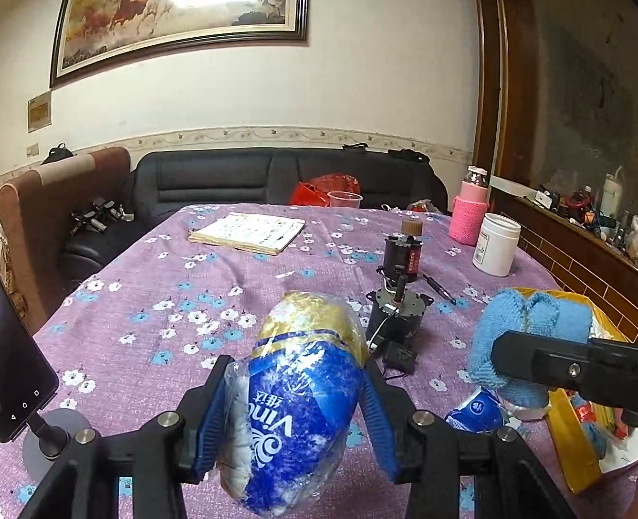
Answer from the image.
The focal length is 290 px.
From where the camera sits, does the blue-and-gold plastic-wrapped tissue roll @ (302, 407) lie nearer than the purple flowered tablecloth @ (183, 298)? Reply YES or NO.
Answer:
YES
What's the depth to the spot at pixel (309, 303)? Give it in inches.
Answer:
About 4.4 inches from the camera.
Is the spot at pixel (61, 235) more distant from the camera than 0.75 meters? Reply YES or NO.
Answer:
YES
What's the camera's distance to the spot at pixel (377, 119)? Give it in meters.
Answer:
About 1.680 meters from the camera.
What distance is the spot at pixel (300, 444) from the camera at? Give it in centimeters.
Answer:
Approximately 7.7 centimeters.
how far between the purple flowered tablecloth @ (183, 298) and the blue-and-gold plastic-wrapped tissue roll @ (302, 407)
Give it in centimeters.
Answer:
The distance is about 31.8 centimeters.
